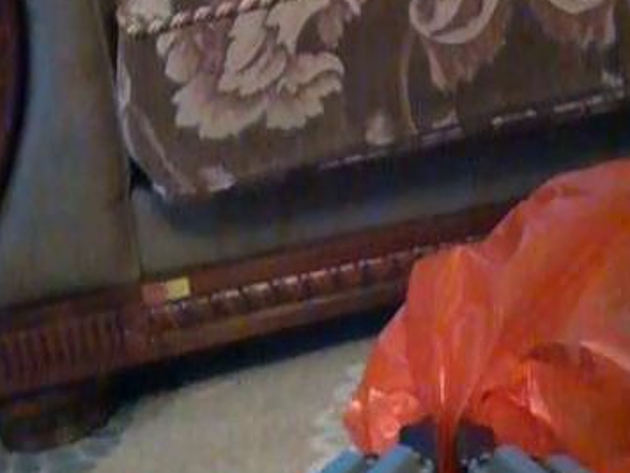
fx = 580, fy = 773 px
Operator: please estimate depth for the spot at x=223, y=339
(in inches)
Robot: About 32.1 inches.
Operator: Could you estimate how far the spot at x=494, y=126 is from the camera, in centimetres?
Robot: About 71.5 centimetres.
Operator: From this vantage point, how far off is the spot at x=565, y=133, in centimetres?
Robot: About 81.2 centimetres.
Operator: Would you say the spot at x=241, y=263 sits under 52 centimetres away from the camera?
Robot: Nope.
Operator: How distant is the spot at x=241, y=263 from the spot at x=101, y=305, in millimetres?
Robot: About 176 millimetres.
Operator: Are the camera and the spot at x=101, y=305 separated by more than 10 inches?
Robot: Yep.
